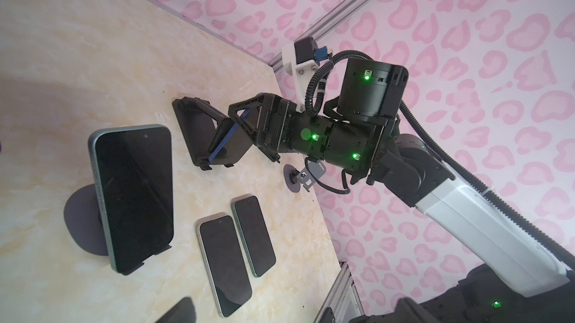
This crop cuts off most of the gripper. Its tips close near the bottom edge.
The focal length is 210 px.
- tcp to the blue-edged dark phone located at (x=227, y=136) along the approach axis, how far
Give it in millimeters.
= 277
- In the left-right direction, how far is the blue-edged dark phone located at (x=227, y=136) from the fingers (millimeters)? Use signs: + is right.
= -102
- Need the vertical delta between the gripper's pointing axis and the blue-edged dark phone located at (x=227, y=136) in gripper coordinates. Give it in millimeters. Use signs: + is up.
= 6
